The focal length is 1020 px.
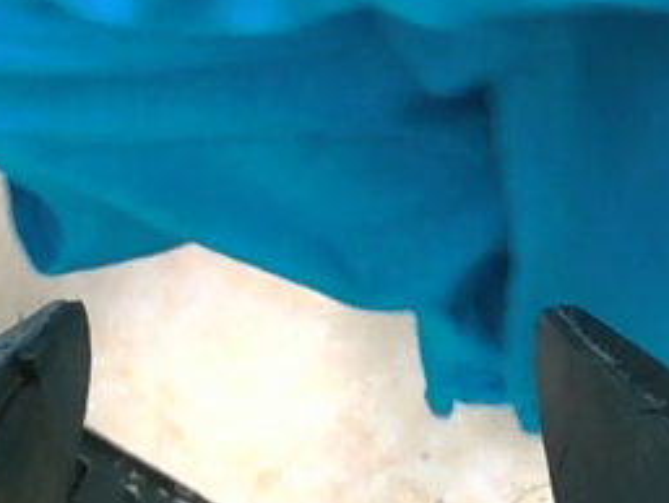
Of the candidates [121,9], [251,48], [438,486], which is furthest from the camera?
[438,486]

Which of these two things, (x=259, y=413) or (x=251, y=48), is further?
(x=259, y=413)

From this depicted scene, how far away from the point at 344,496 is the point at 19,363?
20.88 inches

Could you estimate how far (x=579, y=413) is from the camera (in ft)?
0.415

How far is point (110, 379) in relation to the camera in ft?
2.379

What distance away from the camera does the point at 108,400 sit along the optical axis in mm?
720

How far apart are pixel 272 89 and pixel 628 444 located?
17.9cm

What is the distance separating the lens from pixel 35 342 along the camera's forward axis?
132mm

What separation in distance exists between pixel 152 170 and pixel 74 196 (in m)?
0.042

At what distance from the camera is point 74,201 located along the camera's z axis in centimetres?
33.6

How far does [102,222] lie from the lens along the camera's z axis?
0.347 m

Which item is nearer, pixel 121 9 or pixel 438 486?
pixel 121 9

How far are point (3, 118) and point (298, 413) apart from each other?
0.414 m

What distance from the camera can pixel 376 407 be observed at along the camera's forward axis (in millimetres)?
646

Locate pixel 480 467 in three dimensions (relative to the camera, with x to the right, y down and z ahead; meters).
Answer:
(0.086, 0.127, 0.609)

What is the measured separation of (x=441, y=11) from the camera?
16.9 centimetres

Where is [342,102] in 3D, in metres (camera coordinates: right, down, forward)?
(0.002, -0.040, 0.272)

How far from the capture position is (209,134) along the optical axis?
284 mm

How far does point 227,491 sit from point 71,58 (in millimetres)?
451

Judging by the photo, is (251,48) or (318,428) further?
(318,428)

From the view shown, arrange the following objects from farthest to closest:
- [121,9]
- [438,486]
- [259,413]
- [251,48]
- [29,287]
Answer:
[29,287], [259,413], [438,486], [251,48], [121,9]

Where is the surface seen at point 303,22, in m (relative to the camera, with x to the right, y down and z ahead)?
(-0.006, -0.041, 0.179)
